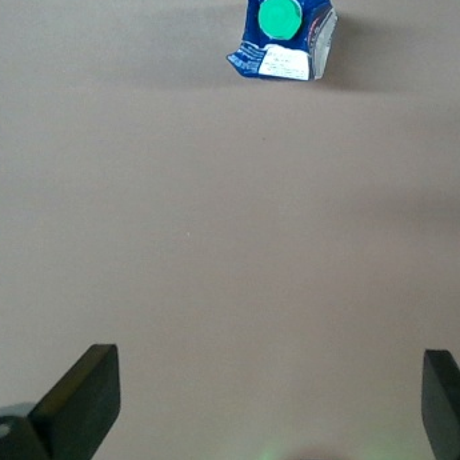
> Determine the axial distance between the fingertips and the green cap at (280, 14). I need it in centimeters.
23.6 cm
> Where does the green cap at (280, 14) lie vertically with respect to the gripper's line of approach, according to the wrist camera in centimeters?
16.8 cm up
